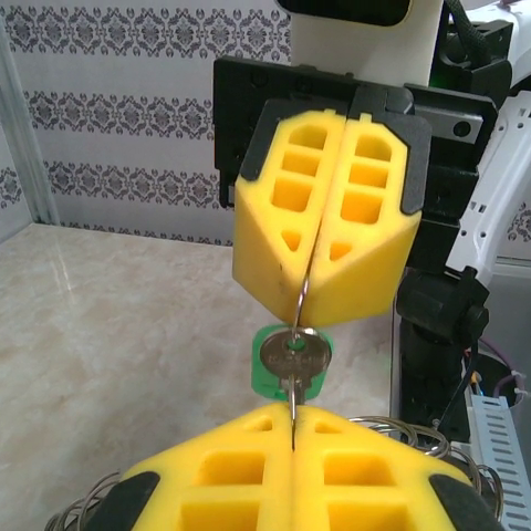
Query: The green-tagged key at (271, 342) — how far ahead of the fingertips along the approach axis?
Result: Something like 1.9 centimetres.
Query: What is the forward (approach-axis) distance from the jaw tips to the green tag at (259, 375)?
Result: Around 1.8 centimetres forward.
